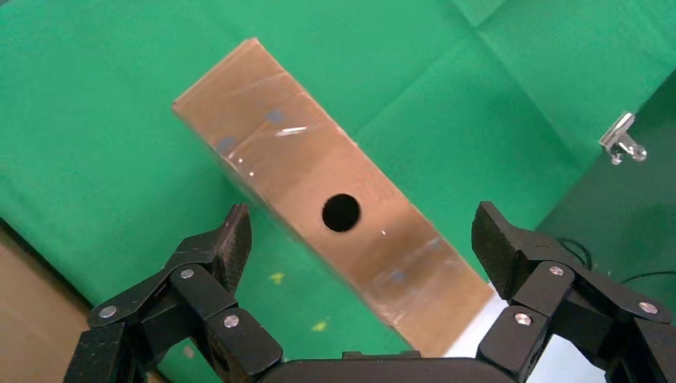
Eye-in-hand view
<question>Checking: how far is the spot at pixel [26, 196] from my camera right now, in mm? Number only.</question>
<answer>305</answer>
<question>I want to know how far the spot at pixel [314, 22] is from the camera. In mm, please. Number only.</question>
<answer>391</answer>
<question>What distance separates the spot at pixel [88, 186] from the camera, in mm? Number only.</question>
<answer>319</answer>
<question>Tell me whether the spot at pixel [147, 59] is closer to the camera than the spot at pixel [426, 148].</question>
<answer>yes</answer>
